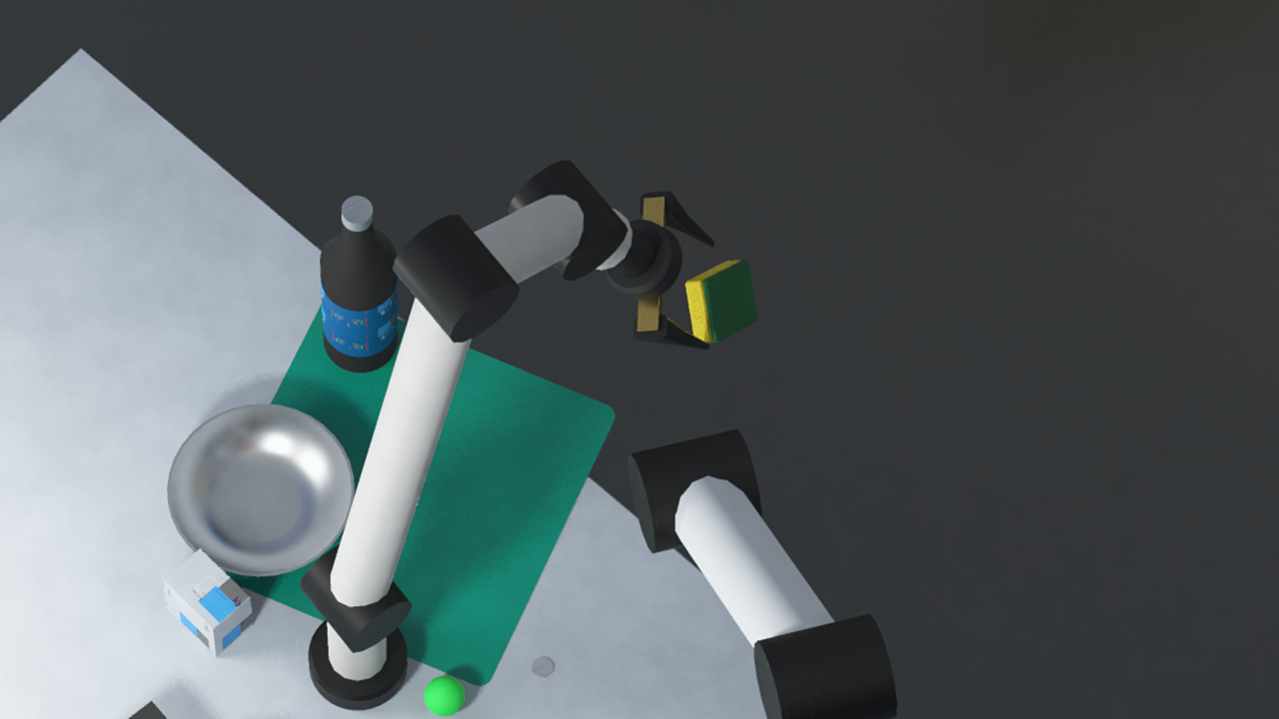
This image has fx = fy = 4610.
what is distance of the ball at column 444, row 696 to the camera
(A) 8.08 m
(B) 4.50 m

B

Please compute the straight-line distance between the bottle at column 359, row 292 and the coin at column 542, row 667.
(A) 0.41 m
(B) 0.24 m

A

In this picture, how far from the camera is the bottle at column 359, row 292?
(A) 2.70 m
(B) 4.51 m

B

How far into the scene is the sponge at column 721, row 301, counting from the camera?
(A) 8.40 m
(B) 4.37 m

B

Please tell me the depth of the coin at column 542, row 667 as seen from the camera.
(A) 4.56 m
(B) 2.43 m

A

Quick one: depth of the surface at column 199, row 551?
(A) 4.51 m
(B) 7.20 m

A

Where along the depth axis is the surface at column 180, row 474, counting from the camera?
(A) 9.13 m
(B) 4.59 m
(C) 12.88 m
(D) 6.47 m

B

